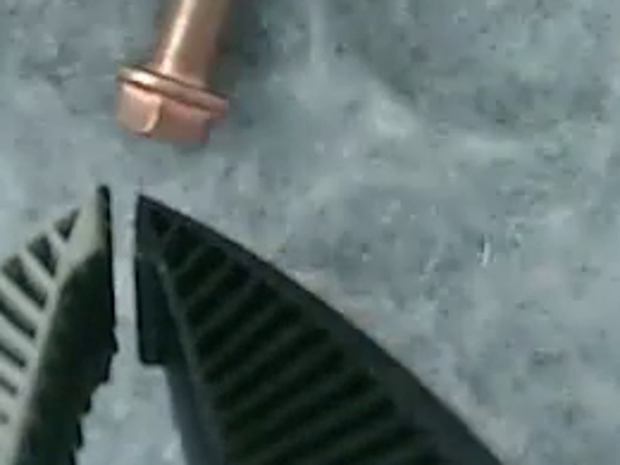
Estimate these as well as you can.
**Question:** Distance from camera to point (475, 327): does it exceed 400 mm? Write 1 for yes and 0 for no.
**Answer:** 0

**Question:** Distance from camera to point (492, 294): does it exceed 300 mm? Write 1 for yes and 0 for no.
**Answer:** 0

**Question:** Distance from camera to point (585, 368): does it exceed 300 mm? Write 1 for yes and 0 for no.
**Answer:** 0

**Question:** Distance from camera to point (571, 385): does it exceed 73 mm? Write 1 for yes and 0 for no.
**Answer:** 1

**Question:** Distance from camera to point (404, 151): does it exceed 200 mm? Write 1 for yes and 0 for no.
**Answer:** 0

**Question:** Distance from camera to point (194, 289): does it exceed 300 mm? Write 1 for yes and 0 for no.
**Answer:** 0

